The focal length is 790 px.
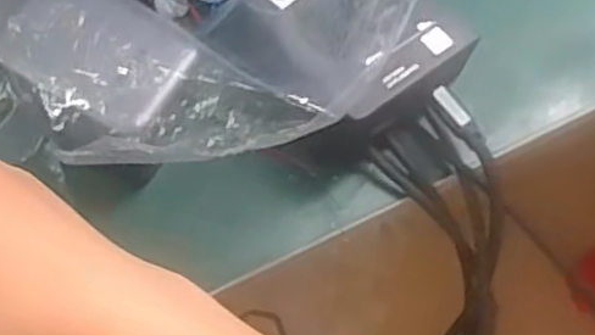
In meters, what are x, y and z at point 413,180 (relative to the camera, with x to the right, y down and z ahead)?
(0.051, 0.007, 0.372)

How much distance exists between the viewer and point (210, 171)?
0.359 meters

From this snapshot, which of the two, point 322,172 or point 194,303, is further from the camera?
point 322,172

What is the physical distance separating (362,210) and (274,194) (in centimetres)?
4.1

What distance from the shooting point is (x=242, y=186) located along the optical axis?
36.4 cm

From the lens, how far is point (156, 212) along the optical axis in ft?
1.153

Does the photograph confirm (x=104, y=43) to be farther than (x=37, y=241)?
Yes

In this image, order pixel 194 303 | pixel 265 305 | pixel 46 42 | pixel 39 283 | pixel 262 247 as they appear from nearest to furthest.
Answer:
pixel 39 283 → pixel 194 303 → pixel 46 42 → pixel 262 247 → pixel 265 305

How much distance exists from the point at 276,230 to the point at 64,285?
0.162 meters

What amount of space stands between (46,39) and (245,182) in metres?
0.108

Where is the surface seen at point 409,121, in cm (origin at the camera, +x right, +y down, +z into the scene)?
(4.9, -2.0, 38.1)

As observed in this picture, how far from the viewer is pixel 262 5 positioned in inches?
13.58

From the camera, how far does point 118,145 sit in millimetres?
291

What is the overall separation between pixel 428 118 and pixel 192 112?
0.413 feet

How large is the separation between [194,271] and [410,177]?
10.7 centimetres

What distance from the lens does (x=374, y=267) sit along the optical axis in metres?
1.049

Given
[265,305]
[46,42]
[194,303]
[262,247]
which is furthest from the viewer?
[265,305]

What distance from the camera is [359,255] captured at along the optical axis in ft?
3.419

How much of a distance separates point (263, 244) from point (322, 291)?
68.5 centimetres

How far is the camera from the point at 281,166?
366 mm

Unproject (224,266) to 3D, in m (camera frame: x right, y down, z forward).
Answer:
(-0.034, 0.045, 0.361)

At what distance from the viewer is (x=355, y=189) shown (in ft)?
1.225
